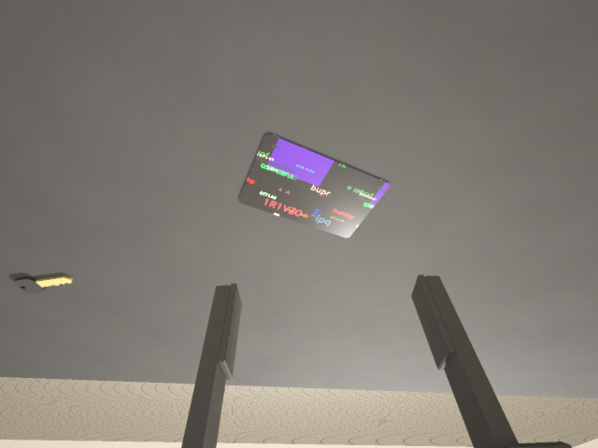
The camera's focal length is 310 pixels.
Q: closest to cam between the card seen at 309,188 and the key seen at 40,284?
A: card
Q: Tell me the distance from the viewpoint to the point at 264,361. (in metres) Round it. Number only.
A: 0.37
Q: Say the depth of the point at 412,91. (in metres) Round it. Number only.
A: 0.16
